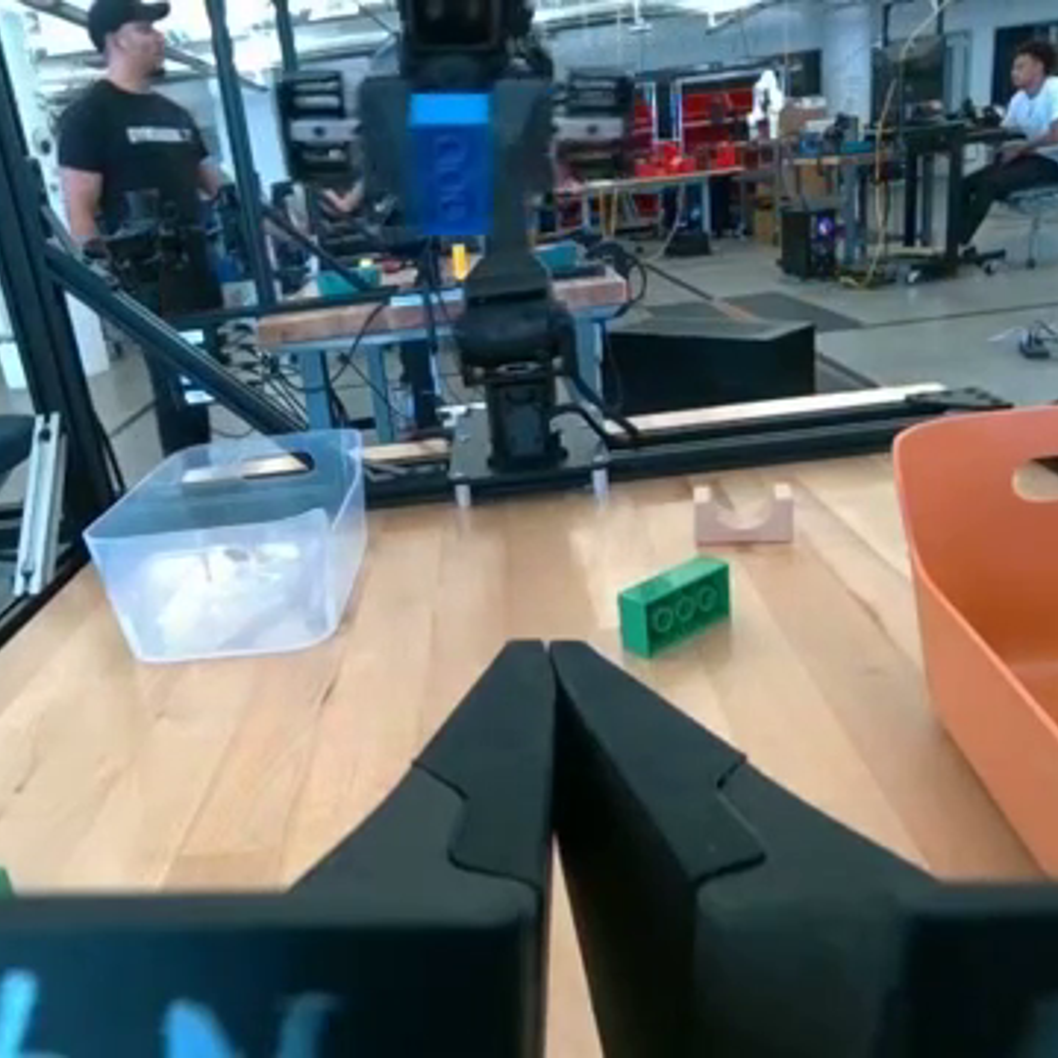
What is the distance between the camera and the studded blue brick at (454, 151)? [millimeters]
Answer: around 461 millimeters
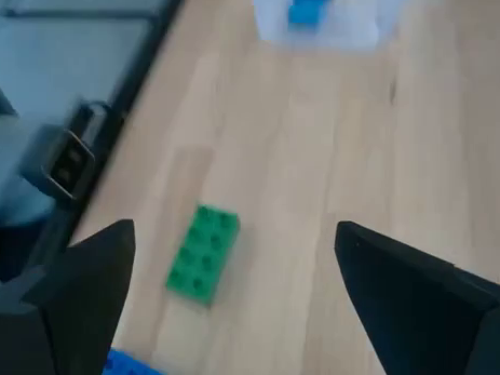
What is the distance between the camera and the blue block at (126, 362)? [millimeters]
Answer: around 208 millimeters
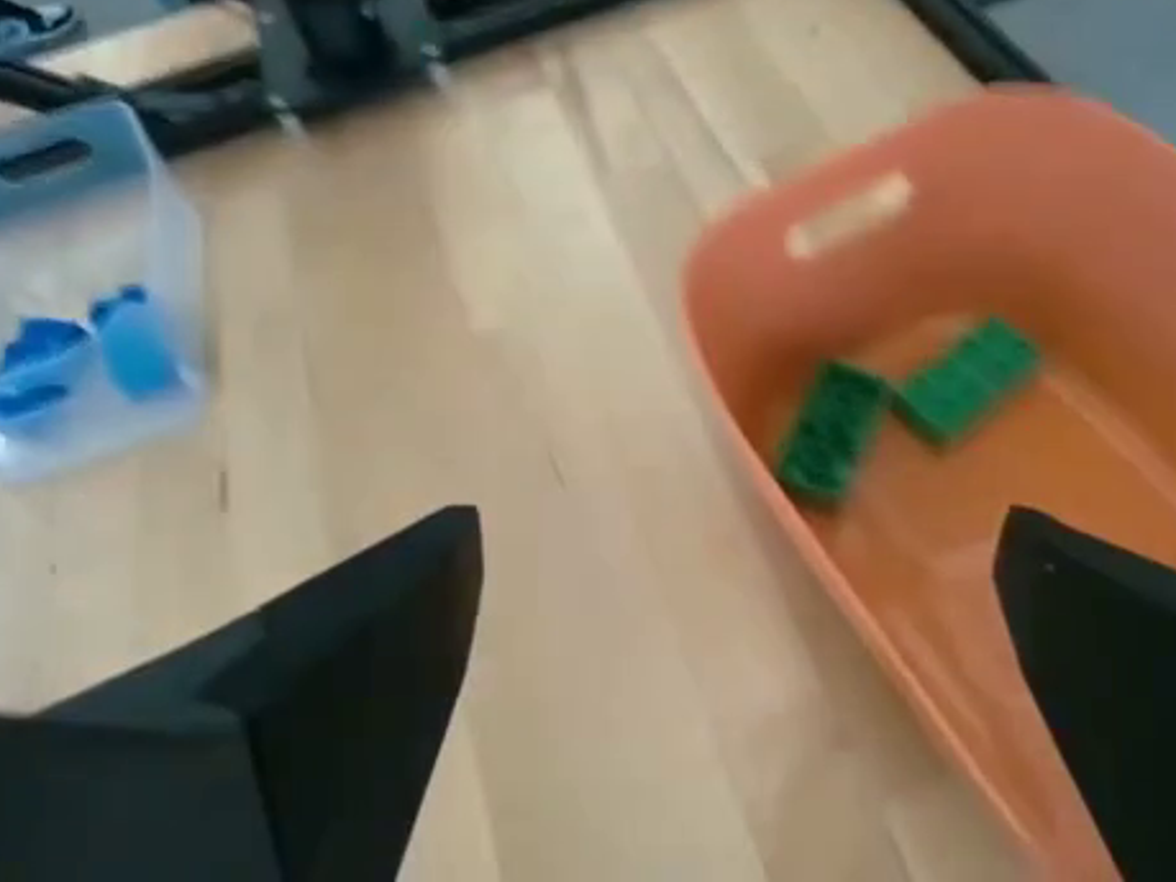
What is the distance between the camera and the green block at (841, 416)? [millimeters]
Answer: around 366 millimeters
